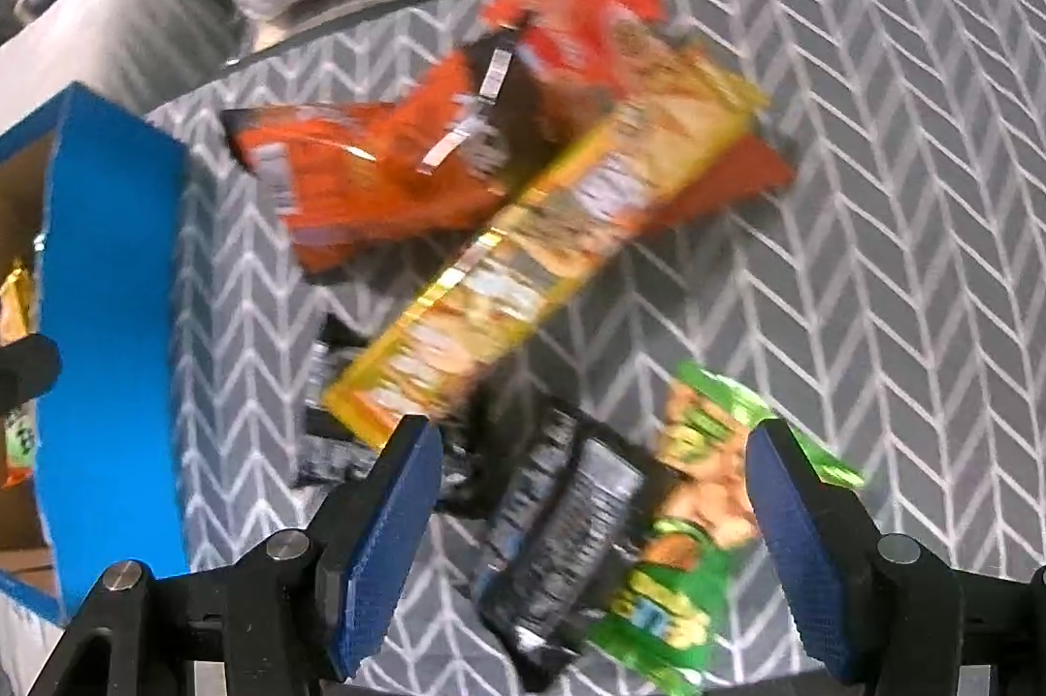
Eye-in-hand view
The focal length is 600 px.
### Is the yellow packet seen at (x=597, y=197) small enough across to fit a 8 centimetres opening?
yes

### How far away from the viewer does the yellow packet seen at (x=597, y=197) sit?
0.229 metres

